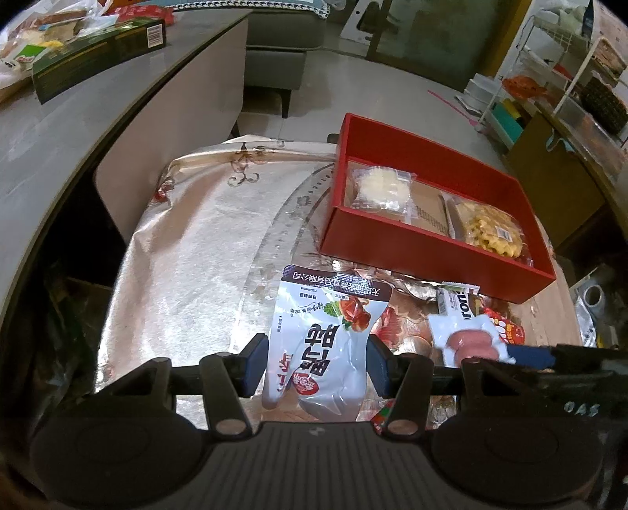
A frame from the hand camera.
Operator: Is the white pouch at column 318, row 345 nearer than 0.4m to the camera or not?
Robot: yes
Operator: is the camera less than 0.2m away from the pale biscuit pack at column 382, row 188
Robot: no
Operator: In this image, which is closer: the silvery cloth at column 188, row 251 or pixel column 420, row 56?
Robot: the silvery cloth at column 188, row 251
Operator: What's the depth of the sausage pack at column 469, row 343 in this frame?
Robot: 0.193m
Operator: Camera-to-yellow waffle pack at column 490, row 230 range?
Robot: 0.296m
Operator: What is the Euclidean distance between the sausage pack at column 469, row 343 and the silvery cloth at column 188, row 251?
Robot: 0.257m
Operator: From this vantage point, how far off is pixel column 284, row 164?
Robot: 0.351m
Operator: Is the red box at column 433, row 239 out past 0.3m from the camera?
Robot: no
